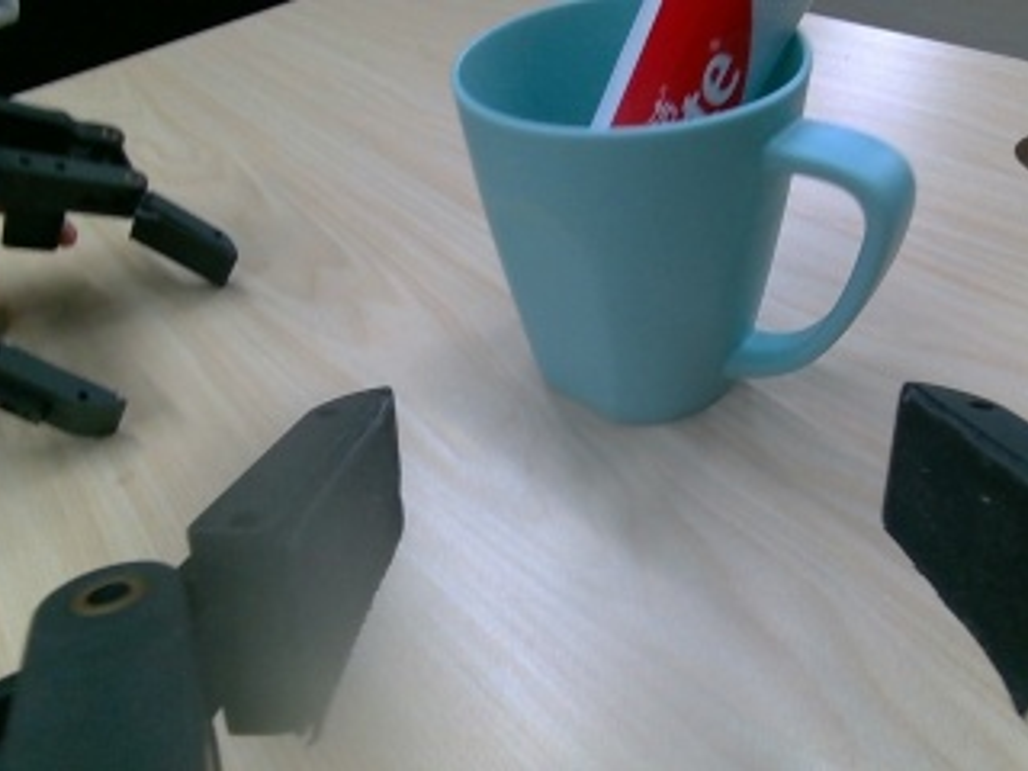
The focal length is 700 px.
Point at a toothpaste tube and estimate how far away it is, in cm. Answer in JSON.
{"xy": [705, 43], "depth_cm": 16.0}
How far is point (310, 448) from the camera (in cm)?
8.1
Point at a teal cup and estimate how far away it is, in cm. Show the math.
Position in the image: (634, 213)
Opposite edges: (500, 250), (853, 132)
Size in pixels = √((853 − 500)² + (250 − 132)²) = 372 px
Actual size ≈ 9.0 cm
Depth = focal length × actual size ÷ size in pixels = 700 × 9.0 ÷ 372 = 16.9 cm
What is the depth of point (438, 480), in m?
0.21
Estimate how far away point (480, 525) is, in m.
0.20
